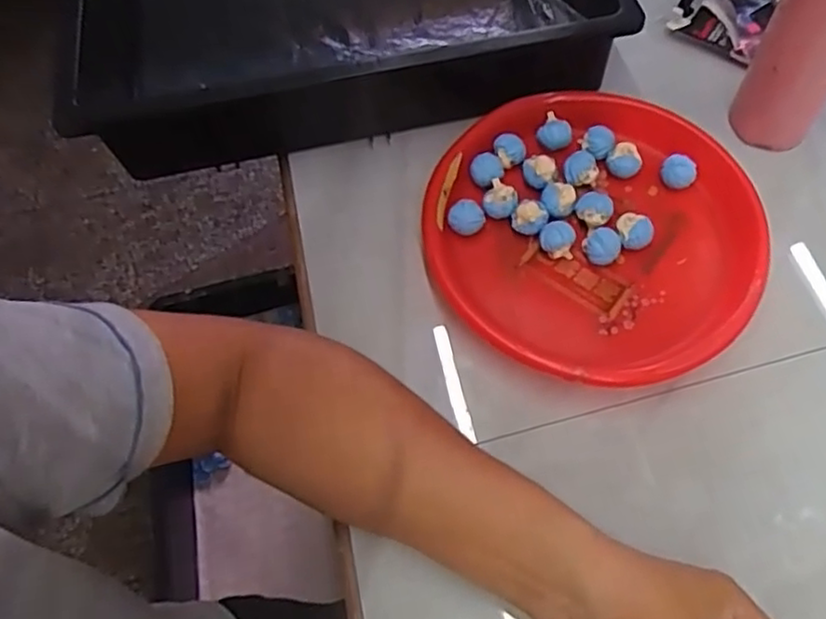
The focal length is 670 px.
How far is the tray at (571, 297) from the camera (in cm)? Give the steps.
Opposite edges: (420, 240), (770, 240)
Physical size ≈ 27.1 cm
Size in the image = 770 − 420 = 350 px
Distance = focal length × physical size ÷ size in the image = 670 × 27.1 ÷ 350 = 51.9 cm
